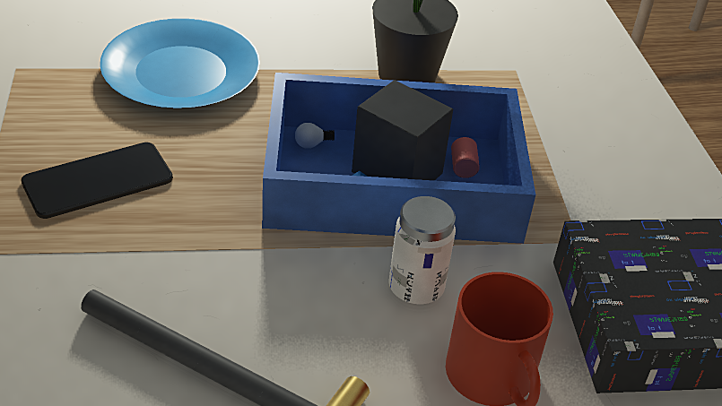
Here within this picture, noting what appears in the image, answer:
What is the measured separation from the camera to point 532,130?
1.351 metres

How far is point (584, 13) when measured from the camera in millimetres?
1582

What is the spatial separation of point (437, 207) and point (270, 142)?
0.225 meters

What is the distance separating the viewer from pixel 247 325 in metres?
1.068

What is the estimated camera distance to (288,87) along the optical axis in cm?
127.3

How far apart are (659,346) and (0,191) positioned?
2.434 feet

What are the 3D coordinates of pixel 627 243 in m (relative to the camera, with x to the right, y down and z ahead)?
(0.285, 0.043, 1.107)

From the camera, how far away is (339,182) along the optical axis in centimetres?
113.0

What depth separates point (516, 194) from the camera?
1.140m

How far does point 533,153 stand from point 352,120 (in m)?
0.233

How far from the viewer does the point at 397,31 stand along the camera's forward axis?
1316mm

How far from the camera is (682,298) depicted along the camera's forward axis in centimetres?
105.1

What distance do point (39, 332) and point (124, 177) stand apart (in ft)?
0.781

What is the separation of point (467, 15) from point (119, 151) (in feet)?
1.924

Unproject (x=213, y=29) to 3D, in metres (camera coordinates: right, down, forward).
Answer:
(-0.205, -0.241, 1.440)

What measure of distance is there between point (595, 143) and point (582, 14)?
1.050ft

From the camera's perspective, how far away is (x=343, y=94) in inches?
50.38

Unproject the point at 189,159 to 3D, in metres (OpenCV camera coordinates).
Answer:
(-0.207, -0.052, 1.255)
